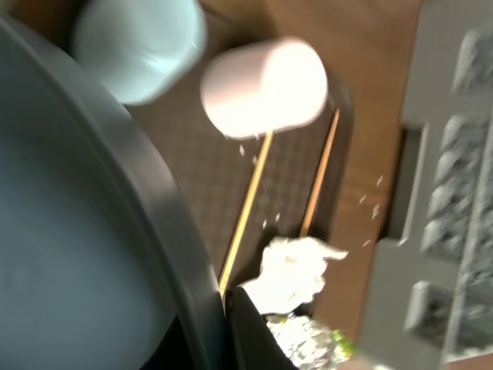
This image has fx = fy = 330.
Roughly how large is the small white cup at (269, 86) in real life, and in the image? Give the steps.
True span ~ 10.3 cm
Opposite edges: (202, 102), (325, 74)
Span in the image = sqrt((325 - 202)**2 + (102 - 74)**2) = 126 px
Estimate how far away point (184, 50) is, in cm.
19.2
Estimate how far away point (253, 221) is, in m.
0.33
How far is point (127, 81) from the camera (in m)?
0.20
